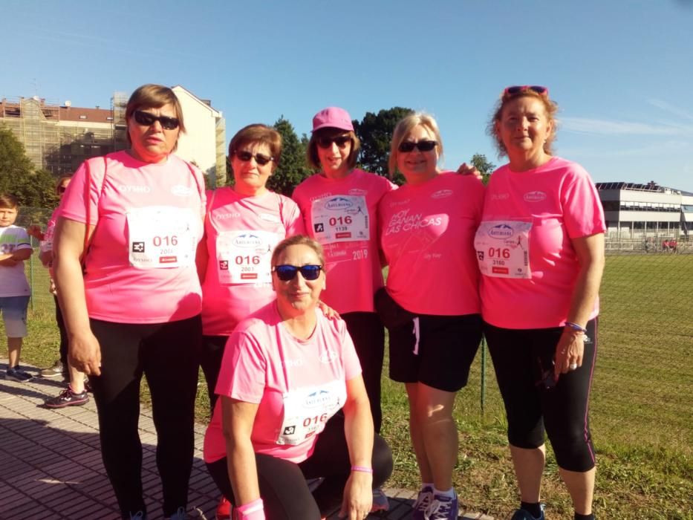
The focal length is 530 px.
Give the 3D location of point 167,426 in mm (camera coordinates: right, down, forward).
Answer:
(-923, 860, 2744)

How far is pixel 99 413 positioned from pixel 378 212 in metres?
1.84

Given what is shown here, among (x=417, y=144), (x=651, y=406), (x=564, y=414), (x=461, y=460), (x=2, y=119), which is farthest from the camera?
(x=2, y=119)

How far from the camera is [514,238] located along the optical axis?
252 centimetres

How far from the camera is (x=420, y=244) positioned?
2811 mm

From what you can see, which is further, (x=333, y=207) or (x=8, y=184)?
(x=8, y=184)

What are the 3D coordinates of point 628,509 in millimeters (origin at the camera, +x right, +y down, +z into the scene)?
(1518, 1344, 2871)

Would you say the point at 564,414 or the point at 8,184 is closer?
the point at 564,414

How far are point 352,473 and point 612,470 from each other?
191 centimetres

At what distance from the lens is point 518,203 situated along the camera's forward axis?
2.57 metres

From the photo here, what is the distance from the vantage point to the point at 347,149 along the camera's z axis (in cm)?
317

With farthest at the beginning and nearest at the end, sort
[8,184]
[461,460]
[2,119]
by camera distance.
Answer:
[2,119] > [8,184] > [461,460]

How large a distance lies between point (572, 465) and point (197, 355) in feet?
6.34

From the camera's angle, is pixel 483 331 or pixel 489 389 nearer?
pixel 483 331

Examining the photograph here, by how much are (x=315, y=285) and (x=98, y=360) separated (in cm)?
107

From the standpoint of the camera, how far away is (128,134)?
2637mm

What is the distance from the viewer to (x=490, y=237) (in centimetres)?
262

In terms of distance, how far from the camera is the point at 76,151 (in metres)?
67.6

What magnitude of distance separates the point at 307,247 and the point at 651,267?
26898 mm

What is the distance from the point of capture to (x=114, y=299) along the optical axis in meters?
2.53

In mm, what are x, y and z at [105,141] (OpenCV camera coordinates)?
(-31558, -15536, 69812)

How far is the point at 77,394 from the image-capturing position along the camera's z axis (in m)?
4.97

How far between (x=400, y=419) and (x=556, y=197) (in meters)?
2.51
